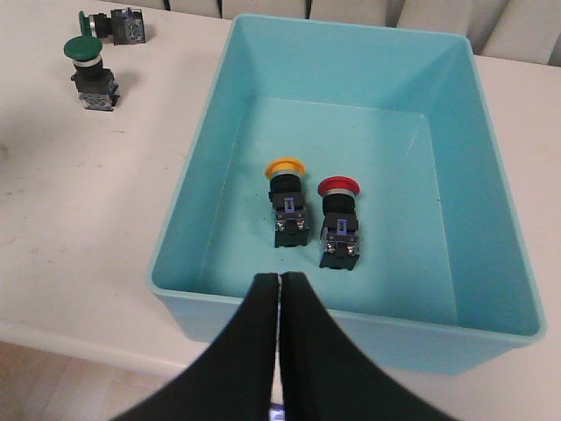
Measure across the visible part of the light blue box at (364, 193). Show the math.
Real size ≈ 23.3 cm
Endpoints: (185, 168), (515, 214)
Apparent size = √((515 − 185)² + (214 − 168)²) = 333 px
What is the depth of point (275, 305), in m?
0.09
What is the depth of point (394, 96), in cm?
49.4
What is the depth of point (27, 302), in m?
0.36
